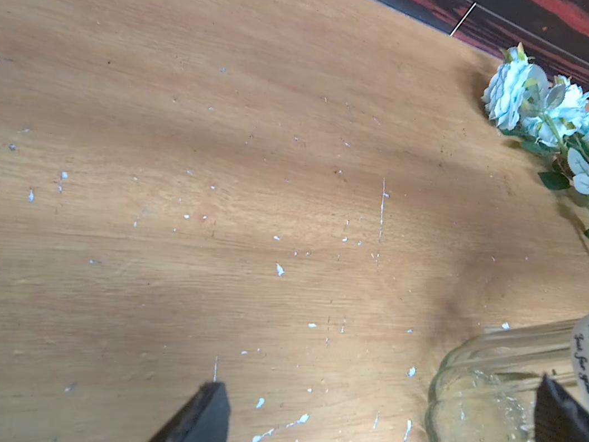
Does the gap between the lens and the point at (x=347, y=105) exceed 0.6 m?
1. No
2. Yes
1
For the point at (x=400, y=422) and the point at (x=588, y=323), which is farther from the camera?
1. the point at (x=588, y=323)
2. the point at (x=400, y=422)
2
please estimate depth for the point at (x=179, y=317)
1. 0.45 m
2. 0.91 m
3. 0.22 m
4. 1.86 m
3
